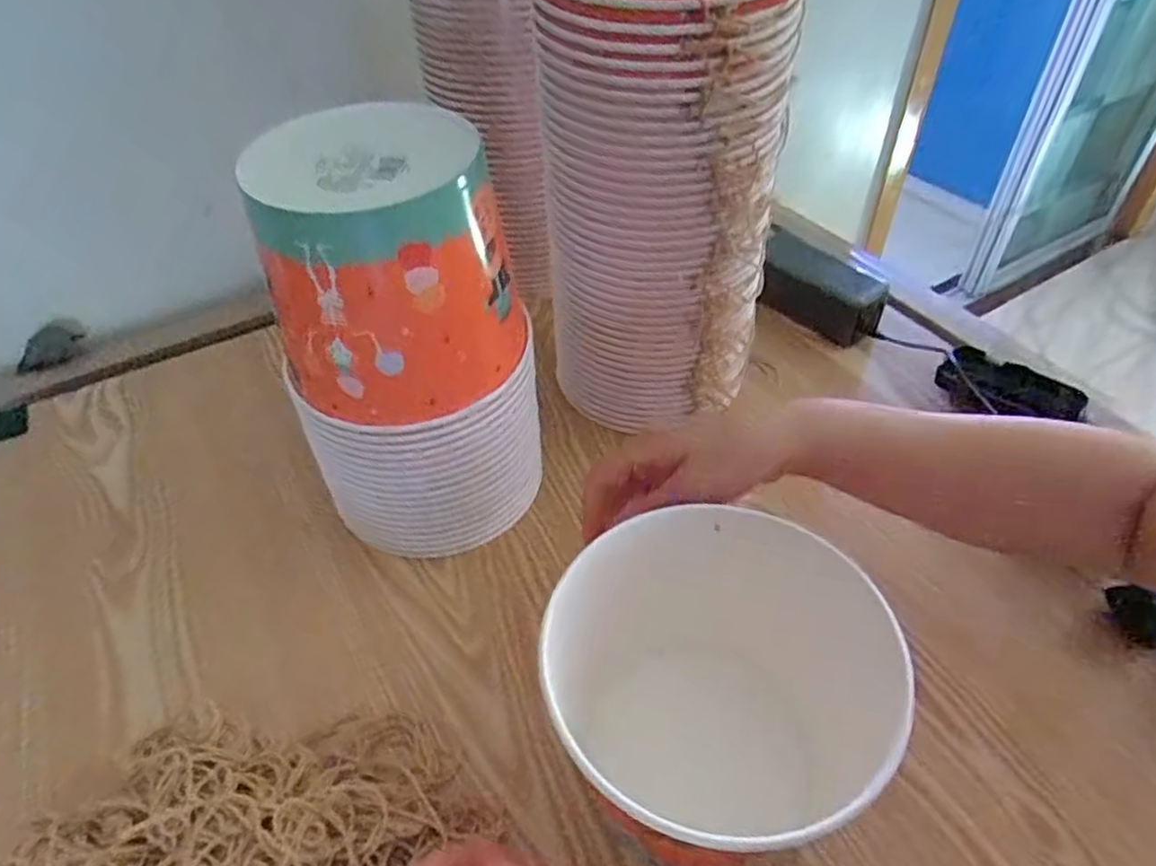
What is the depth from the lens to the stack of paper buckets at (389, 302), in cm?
47.9
